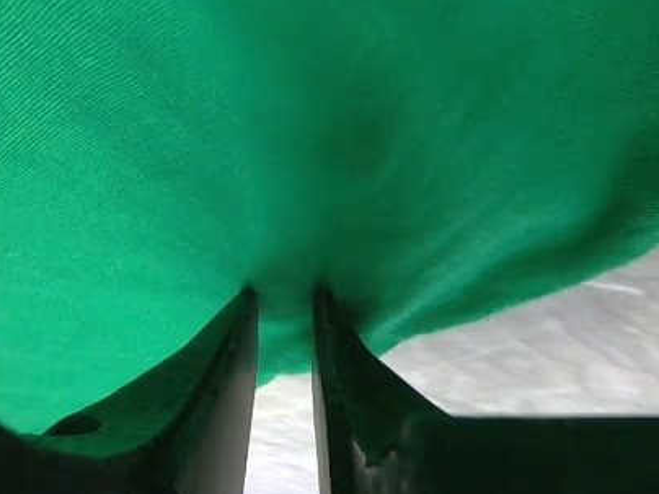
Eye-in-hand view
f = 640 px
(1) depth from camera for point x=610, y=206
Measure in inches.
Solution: About 4.7 in from the camera.
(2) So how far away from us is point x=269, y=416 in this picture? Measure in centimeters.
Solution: Roughly 22.8 cm from the viewpoint.
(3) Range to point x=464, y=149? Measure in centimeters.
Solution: Estimated at 11.5 cm.
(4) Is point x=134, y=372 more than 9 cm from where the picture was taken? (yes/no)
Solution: yes
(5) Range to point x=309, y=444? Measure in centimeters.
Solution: 25.0 cm from the camera.
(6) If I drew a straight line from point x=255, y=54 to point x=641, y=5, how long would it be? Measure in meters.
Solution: My estimate is 0.058 m.
